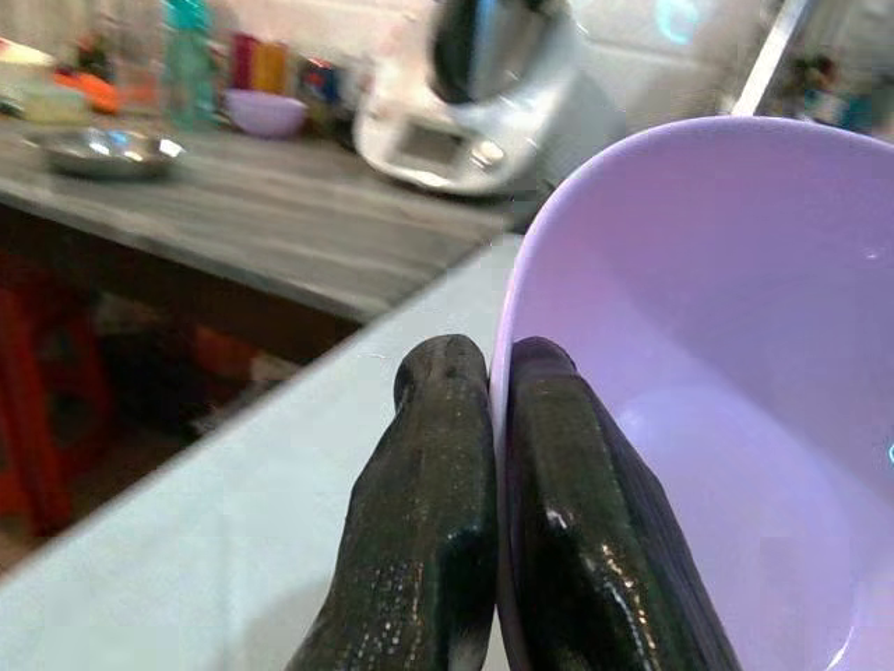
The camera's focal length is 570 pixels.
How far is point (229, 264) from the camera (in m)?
0.457
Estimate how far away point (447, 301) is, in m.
0.477
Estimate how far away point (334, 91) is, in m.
1.071
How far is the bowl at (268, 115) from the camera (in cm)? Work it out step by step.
Physical span ≈ 12.4 cm
Edge pixels: (228, 108), (302, 122)
Span in pixels = √((302 - 228)² + (122 - 108)²) = 75 px
Distance = focal length × physical span / span in pixels = 570 × 12.4 / 75 = 94.2 cm
